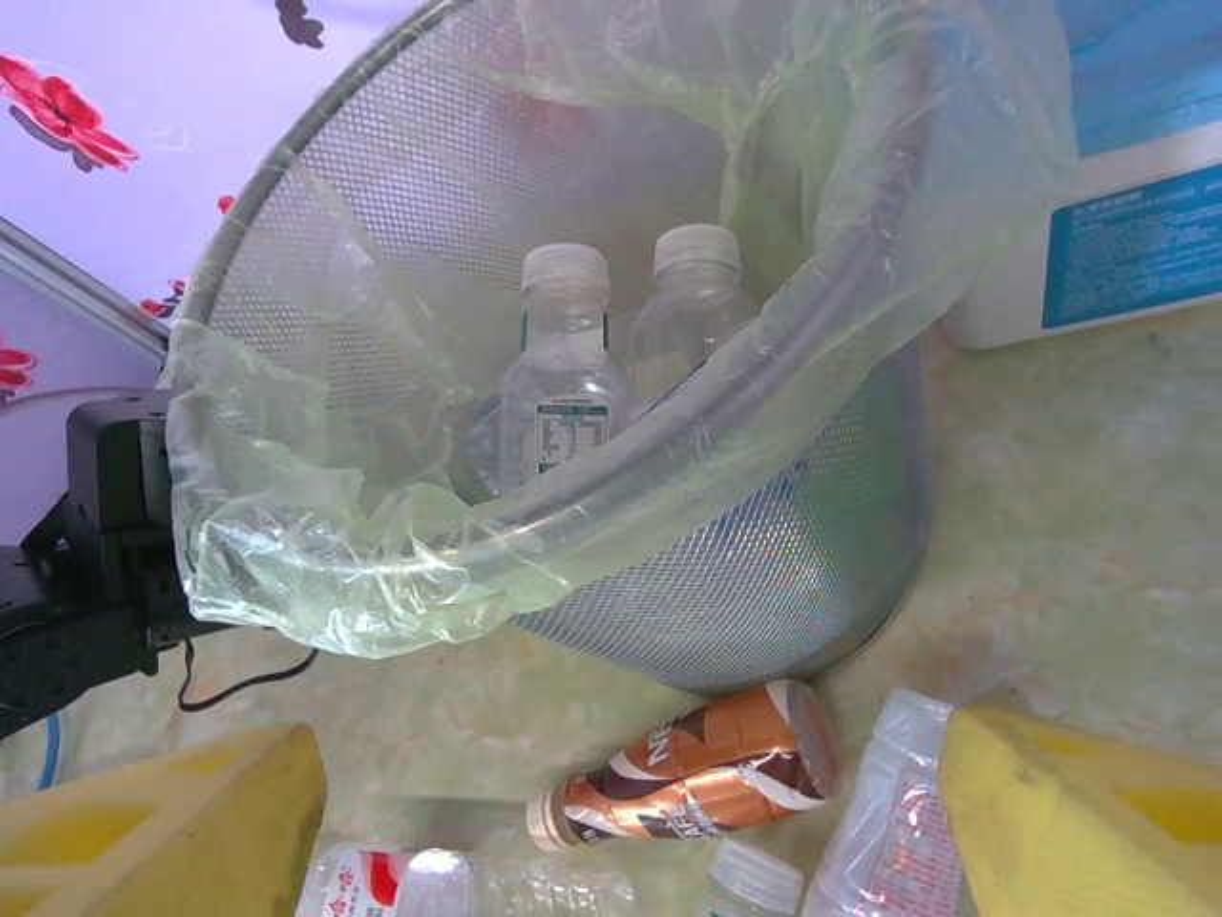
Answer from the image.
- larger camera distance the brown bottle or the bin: The brown bottle.
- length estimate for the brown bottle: 17cm.
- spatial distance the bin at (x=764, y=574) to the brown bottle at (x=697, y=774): 13cm.
